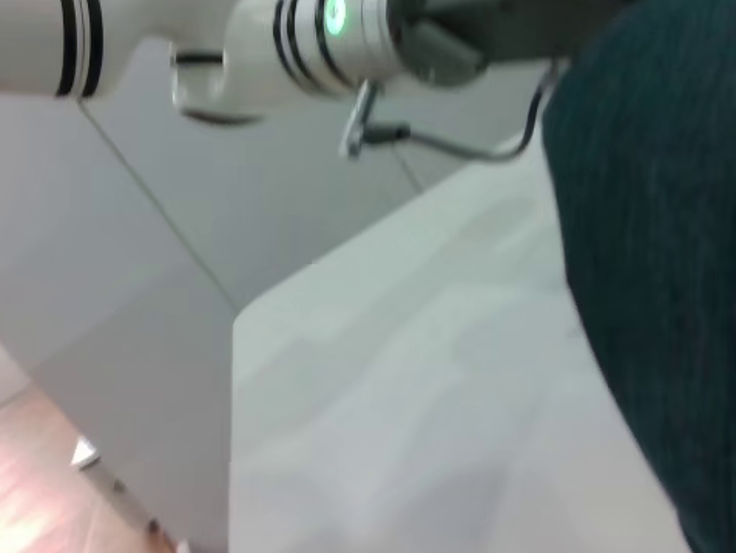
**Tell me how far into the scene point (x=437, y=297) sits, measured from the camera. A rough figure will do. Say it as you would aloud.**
Fifty-six centimetres.

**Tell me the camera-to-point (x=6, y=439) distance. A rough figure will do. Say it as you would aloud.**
Three hundred eleven centimetres.

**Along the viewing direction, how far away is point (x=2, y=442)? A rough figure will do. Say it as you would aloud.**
Three hundred ten centimetres.

